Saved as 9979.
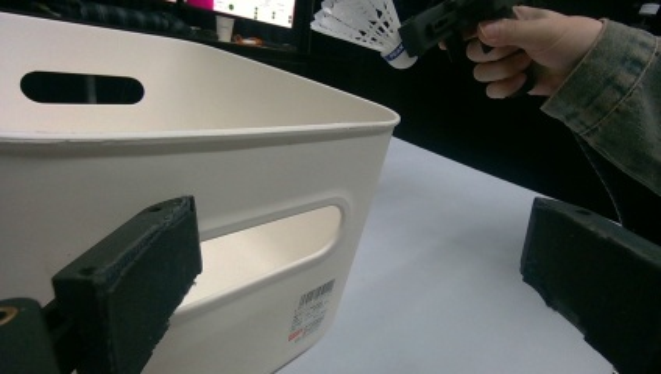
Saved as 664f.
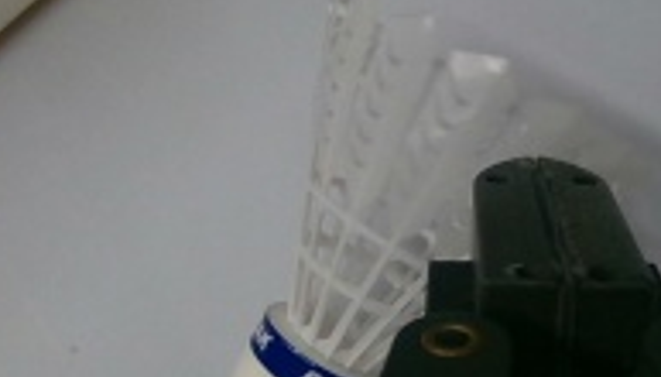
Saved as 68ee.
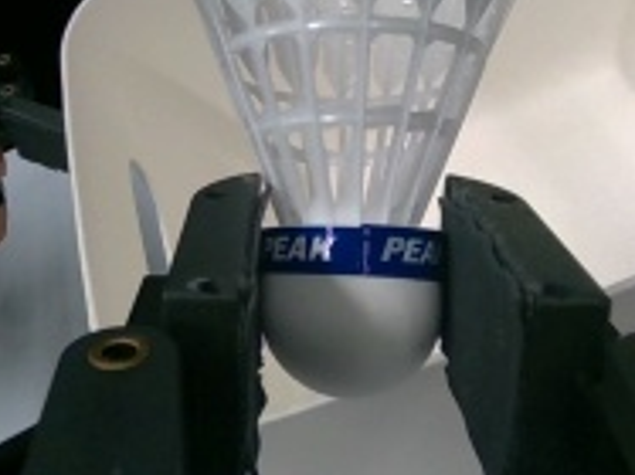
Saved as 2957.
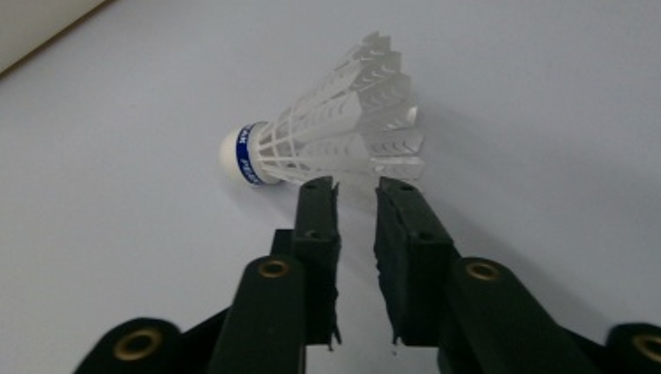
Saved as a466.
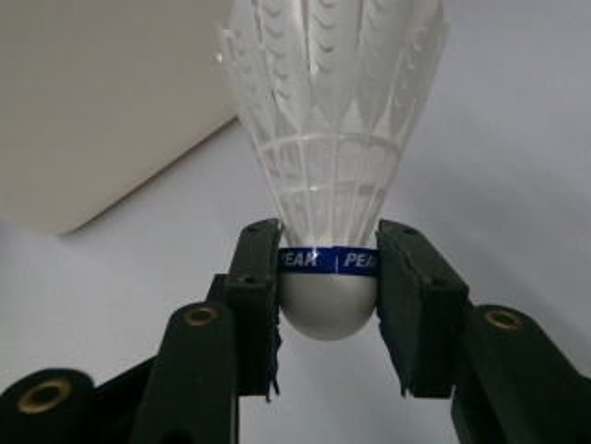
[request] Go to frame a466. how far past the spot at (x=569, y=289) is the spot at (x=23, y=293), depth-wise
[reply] by 87 mm
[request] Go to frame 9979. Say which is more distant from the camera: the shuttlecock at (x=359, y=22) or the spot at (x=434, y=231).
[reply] The spot at (x=434, y=231).
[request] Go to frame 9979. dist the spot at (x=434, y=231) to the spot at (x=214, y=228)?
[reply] They're about 322 mm apart.
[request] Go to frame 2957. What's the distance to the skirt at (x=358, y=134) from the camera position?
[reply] Roughly 87 mm.
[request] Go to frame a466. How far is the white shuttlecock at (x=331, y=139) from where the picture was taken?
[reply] I'd say 78 mm.
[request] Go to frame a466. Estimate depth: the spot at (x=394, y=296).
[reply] Its depth is about 83 mm.
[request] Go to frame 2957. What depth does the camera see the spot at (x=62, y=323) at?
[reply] 154 mm, roughly.
